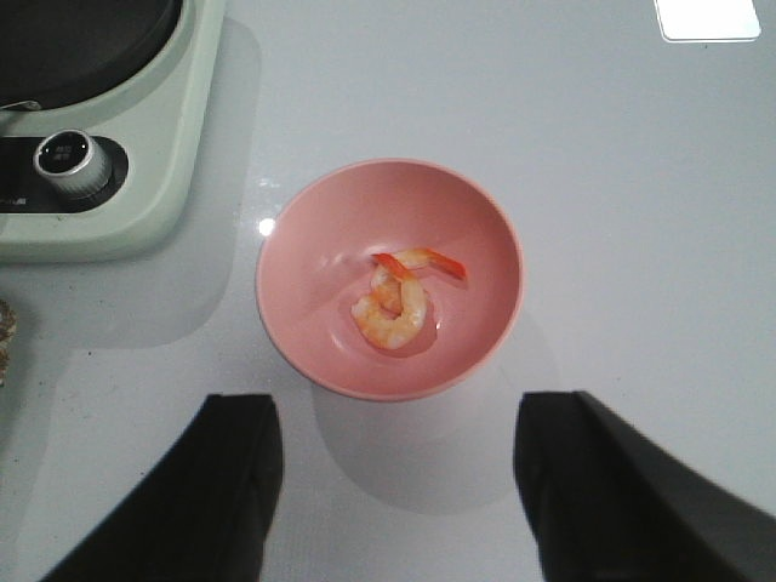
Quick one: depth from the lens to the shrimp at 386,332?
roughly 33.1 cm
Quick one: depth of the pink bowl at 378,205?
roughly 34.2 cm
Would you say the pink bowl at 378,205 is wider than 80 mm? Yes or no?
yes
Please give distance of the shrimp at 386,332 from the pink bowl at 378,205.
roughly 7.3 cm
